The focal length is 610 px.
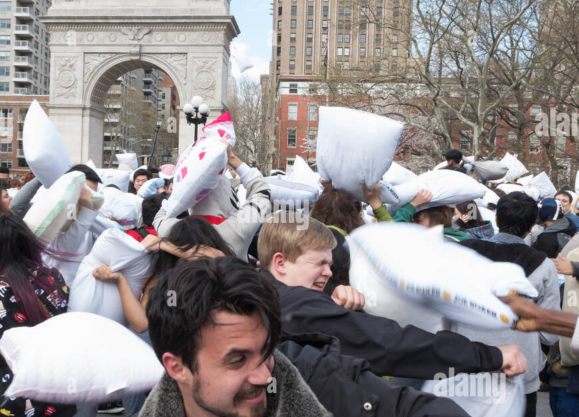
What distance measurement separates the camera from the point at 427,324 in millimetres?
2254

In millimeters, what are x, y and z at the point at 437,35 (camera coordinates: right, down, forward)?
(5940, -6960, 25089)

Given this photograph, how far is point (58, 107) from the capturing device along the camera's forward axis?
35.1 meters

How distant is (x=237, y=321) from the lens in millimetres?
1468

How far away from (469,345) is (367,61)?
87.1 feet

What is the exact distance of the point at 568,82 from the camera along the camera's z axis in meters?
21.2

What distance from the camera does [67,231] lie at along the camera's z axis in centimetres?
374

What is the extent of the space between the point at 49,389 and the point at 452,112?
26.6m

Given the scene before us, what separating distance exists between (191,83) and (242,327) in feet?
113

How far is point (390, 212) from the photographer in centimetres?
449

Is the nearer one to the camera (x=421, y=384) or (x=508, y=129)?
(x=421, y=384)

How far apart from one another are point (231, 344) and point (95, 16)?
37168mm

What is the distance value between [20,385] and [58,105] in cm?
3608

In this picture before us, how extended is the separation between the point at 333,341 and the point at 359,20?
25297 mm

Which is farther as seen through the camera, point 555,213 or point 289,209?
point 555,213

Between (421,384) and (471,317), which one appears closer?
(471,317)

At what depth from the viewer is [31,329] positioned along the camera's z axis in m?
2.00

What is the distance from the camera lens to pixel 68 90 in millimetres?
35271

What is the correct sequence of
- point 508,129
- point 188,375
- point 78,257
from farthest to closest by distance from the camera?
point 508,129 → point 78,257 → point 188,375

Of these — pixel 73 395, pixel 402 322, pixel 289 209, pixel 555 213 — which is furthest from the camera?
pixel 555 213

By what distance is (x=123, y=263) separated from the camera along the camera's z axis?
10.9 ft

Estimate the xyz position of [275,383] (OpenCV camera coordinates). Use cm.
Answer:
(-3, 43, 148)

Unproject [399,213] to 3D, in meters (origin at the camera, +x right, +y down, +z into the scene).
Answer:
(0.78, 0.04, 4.35)
